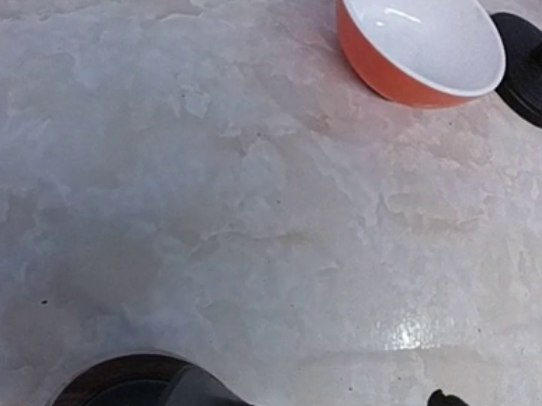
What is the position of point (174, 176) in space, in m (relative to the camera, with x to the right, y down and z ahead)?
(-0.048, -0.013, 0.247)

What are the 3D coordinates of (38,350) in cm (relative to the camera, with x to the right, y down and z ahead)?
(-10.0, 6.6, 19.4)

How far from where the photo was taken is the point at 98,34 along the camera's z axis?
0.268m

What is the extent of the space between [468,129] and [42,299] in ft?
0.936

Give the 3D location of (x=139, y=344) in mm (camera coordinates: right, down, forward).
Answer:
(-57, 64, 210)

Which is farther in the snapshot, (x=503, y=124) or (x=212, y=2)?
(x=503, y=124)

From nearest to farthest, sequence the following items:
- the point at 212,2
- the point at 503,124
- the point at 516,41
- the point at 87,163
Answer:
the point at 87,163 < the point at 212,2 < the point at 503,124 < the point at 516,41

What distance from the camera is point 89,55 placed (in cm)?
26.0

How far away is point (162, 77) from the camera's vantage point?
268 millimetres

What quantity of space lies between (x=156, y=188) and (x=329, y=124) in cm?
11.1

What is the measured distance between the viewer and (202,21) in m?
0.294

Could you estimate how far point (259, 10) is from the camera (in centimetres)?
31.2

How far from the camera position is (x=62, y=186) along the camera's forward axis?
22.7 cm

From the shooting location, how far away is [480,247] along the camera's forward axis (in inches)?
11.39

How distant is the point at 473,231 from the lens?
0.960 feet

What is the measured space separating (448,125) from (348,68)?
0.258 feet

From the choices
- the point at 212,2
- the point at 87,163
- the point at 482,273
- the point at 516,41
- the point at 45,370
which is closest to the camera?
the point at 45,370

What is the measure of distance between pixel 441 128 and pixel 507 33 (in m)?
0.135

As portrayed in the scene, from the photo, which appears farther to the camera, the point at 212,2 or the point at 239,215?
the point at 212,2

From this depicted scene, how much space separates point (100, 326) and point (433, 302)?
17.6 centimetres

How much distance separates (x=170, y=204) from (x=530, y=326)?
0.757 ft

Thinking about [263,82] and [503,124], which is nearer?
[263,82]

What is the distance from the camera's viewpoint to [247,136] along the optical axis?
0.269 m
